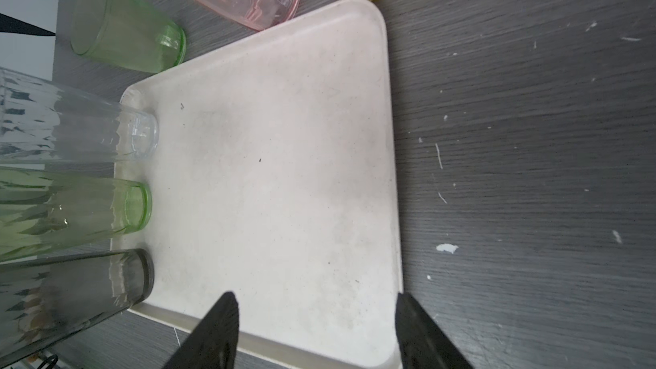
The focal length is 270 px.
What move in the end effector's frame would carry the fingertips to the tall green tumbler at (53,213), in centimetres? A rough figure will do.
left 25, then down 7, then forward 13

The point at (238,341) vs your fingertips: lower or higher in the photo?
lower

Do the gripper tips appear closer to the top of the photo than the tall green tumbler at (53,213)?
no

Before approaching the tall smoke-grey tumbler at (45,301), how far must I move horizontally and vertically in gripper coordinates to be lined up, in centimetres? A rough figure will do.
left 24, then down 12

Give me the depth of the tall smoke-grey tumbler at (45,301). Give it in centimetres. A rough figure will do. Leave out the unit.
23

